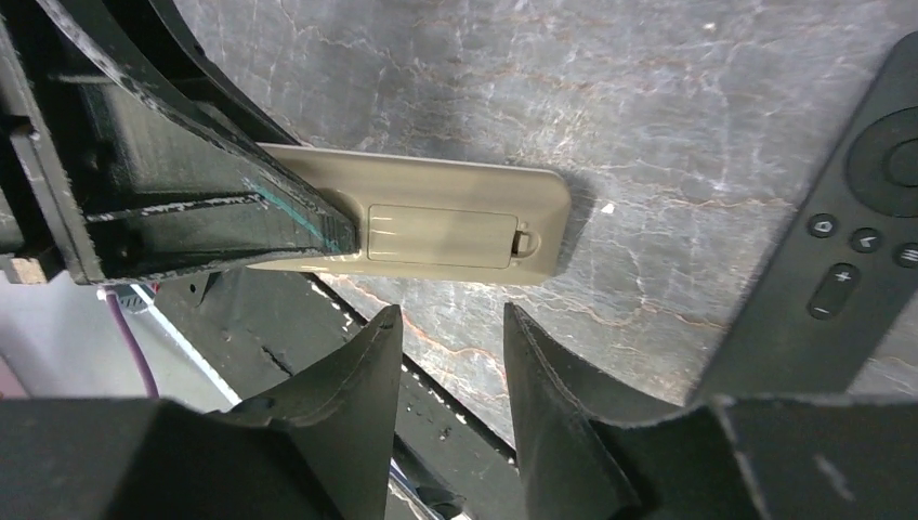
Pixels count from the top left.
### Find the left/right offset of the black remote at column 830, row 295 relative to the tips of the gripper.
Right: 0.125 m.

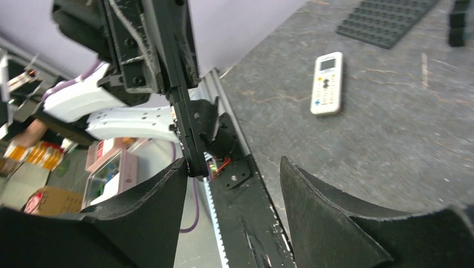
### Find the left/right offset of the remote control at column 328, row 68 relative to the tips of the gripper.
Right: 0.175 m.

